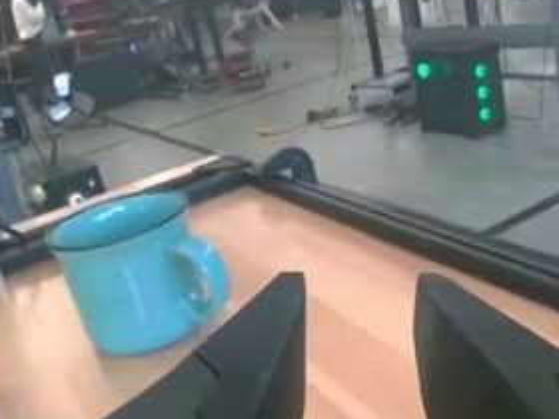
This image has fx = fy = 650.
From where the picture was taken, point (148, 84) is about 514.3 cm away.
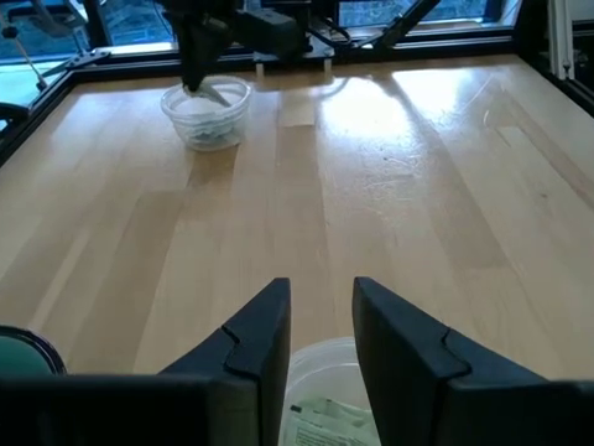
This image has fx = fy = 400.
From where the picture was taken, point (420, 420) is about 6.5 cm away.
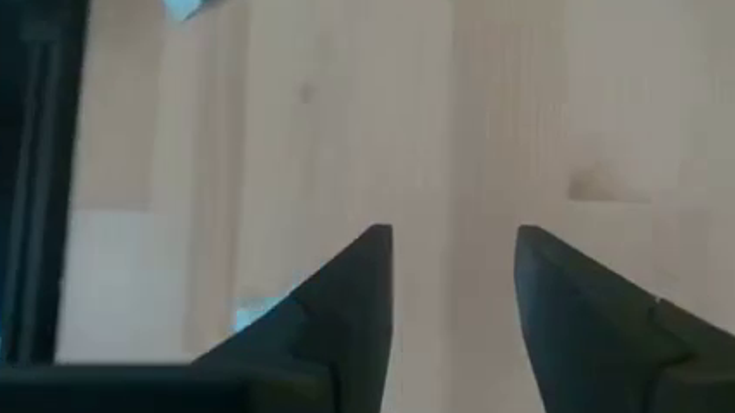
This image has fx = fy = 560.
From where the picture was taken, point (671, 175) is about 19.2 cm away.
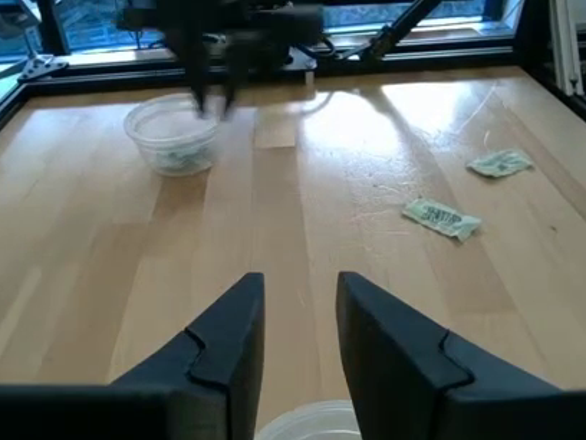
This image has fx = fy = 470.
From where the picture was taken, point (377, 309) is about 8.6 cm away.
